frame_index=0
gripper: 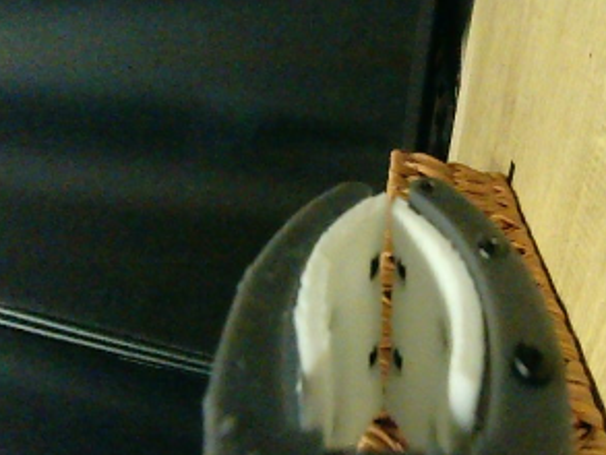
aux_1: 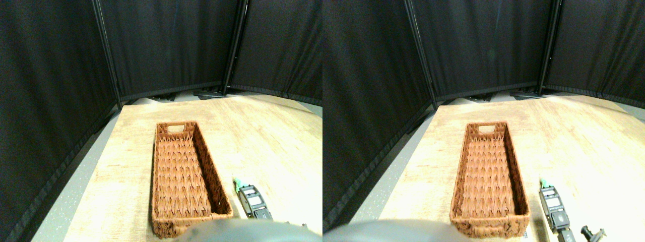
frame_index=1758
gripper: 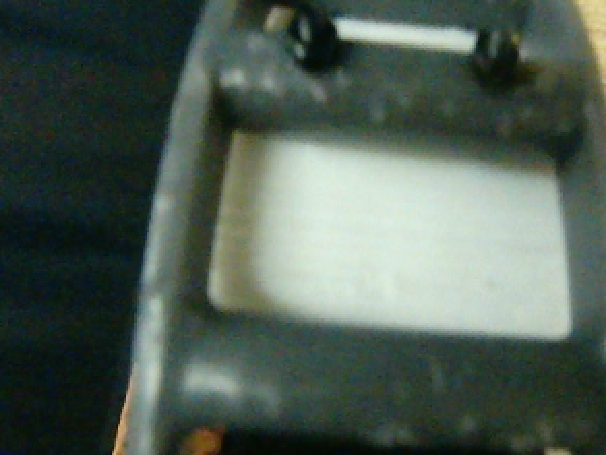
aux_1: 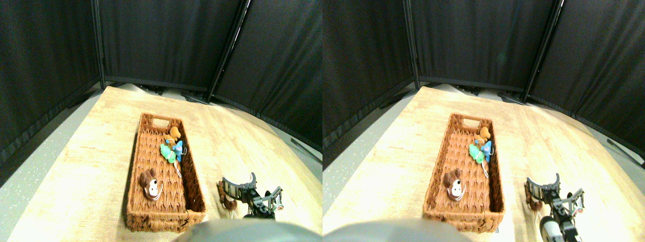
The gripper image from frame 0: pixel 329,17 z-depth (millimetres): 610
